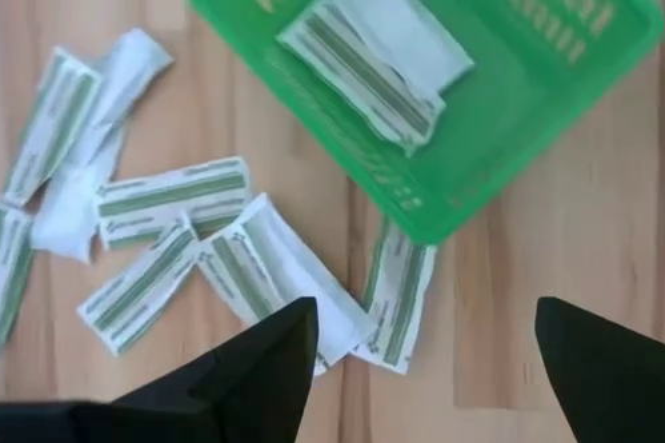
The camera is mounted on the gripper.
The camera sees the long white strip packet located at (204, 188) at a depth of 22.3 cm.
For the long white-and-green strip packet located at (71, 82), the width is 2.6 cm.
